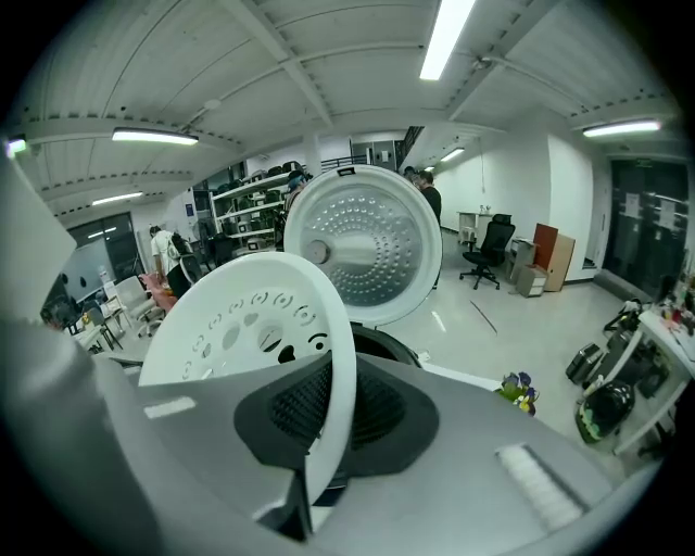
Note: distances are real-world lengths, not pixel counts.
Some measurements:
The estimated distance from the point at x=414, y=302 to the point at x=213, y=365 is 27.8 cm.
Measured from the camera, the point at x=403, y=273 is 24.4 cm away.
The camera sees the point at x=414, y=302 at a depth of 23.9 cm.
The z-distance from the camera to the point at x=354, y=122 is 214.9 cm.
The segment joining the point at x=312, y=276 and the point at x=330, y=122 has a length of 310.5 cm.
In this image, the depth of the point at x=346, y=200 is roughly 23.8 cm.
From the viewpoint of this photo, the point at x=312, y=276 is 12.9 cm away.
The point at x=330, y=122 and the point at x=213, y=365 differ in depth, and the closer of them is the point at x=213, y=365.
